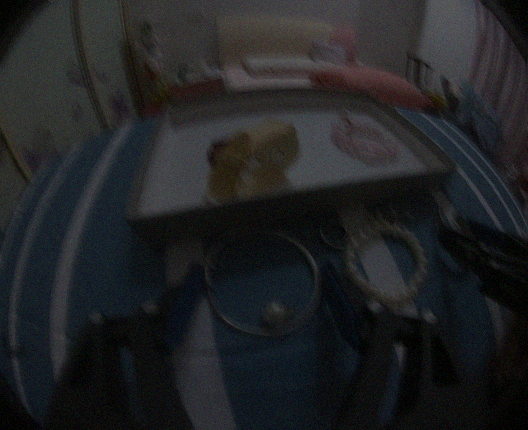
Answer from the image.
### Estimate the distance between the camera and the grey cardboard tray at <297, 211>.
~13.6 cm.

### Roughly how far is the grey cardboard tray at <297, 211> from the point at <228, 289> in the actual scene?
~6.7 cm.

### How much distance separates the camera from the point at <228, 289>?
~11.5 cm.

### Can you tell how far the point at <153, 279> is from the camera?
~11.7 cm.

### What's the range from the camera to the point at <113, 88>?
~101.2 cm.

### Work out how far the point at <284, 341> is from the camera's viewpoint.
~9.6 cm.

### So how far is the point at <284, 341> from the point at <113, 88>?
~182.6 cm.

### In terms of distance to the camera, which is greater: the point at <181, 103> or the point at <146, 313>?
The point at <181, 103>.

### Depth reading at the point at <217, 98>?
~24.0 cm.

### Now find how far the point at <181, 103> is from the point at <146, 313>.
~26.2 cm.

